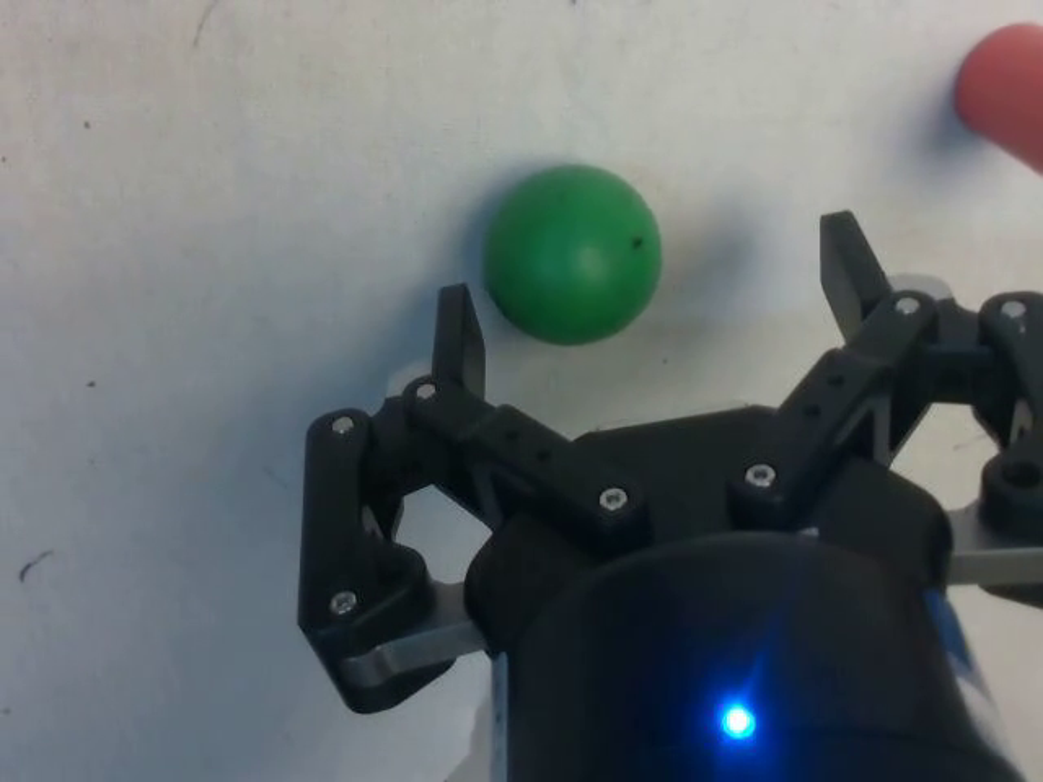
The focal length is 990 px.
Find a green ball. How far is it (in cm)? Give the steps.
Pixel: (574, 256)
Endpoints: (572, 165), (572, 344)
Size in the image = 344 - 165 = 179 px
Physical size ≈ 4.2 cm
Depth = focal length * physical size / size in the image = 990 * 4.2 / 179 = 23.2 cm
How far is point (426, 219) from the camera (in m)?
0.252
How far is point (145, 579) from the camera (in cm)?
30.8
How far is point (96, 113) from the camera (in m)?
0.225
